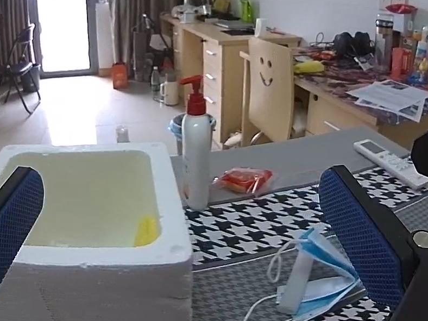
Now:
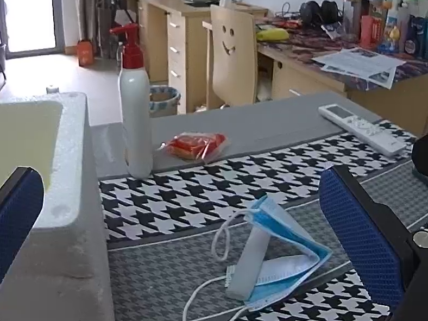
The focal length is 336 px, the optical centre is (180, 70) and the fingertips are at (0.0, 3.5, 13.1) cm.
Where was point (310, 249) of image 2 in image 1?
[347, 271]
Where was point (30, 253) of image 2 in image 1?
[150, 281]
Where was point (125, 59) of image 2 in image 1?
[185, 103]
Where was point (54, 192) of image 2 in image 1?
[167, 234]
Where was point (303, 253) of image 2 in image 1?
[341, 275]
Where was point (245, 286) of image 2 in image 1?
[293, 302]
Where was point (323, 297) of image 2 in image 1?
[356, 311]
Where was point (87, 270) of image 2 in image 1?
[187, 292]
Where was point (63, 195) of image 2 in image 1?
[176, 237]
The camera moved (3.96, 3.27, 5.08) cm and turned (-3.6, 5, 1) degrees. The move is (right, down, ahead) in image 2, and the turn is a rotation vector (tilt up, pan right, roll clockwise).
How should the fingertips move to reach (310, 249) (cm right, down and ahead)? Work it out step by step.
Same point in image 1: (347, 271)
Lens distortion: too large to triangulate
Depth ≈ 24.4 cm
Right of the camera ≈ 11.3 cm
Down from the camera ≈ 15.4 cm
Offset = (right, down, depth) - fingertips = (11.3, 15.4, 24.4) - (0.0, 3.5, 13.1) = (11.3, 11.9, 11.3) cm
Would the fingertips close on that exact spot? no
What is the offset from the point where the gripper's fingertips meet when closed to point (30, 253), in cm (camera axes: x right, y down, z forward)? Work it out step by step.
Same point in image 1: (150, 281)
Lens distortion: too large to triangulate
Depth ≈ 13.3 cm
Right of the camera ≈ -7.2 cm
Down from the camera ≈ 8.8 cm
Offset = (right, down, depth) - fingertips = (-7.2, 8.8, 13.3) - (0.0, 3.5, 13.1) = (-7.2, 5.3, 0.2) cm
Would the fingertips close on that exact spot? no
